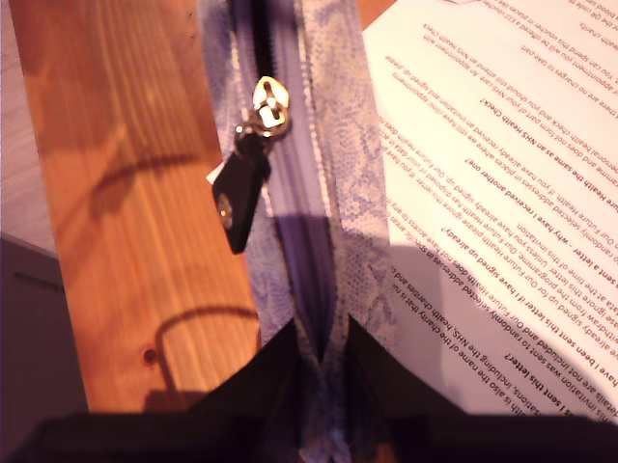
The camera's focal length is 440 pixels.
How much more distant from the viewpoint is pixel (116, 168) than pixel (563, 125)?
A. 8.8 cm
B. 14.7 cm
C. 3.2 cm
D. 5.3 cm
C
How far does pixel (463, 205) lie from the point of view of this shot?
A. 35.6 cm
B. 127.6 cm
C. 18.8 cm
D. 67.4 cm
C
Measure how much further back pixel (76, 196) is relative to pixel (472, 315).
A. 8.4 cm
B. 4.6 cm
B
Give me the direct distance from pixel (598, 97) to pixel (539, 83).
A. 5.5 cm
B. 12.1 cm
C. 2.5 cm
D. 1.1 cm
C
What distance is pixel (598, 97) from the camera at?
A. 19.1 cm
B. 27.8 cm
A
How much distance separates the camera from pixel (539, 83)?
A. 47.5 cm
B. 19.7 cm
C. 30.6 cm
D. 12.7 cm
B
